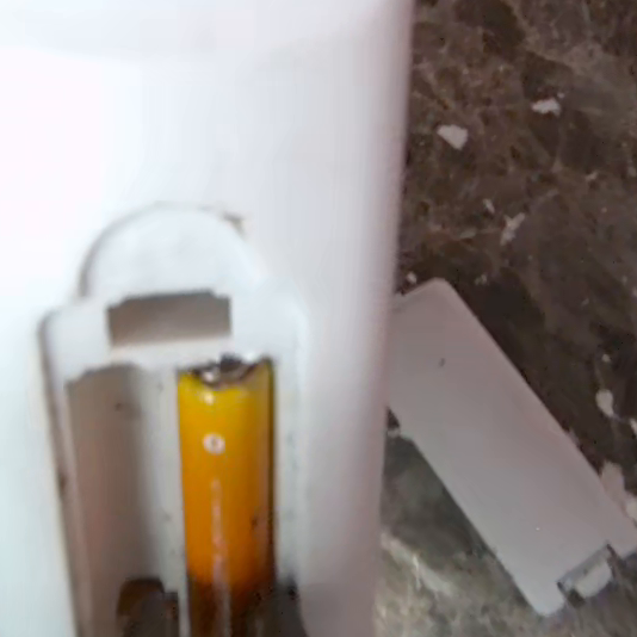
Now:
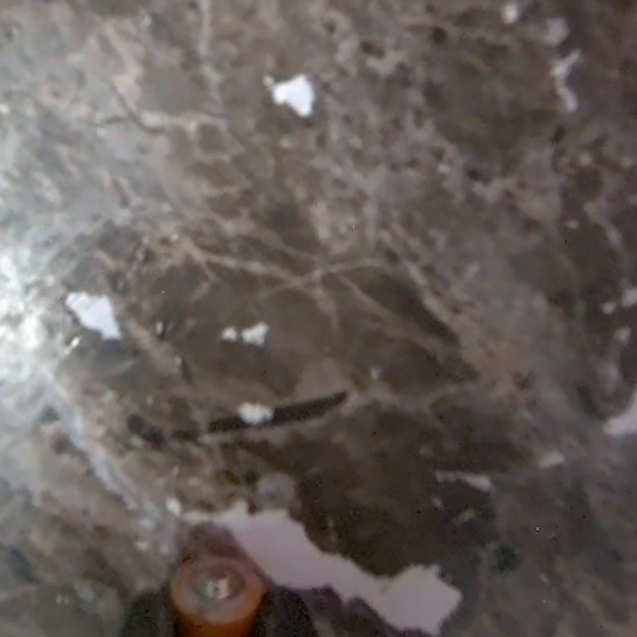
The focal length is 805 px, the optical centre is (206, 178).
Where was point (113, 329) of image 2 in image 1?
out of view
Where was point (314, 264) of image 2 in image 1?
out of view
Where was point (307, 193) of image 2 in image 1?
out of view
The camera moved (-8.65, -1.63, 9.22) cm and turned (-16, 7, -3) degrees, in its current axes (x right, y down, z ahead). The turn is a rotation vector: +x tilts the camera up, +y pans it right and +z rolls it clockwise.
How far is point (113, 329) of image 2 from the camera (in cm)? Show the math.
Match in image 1: out of view, so can't triangulate
Estimated depth ≈ 9.6 cm
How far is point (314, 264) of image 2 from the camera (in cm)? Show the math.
Match in image 1: out of view, so can't triangulate
Estimated depth ≈ 9.4 cm
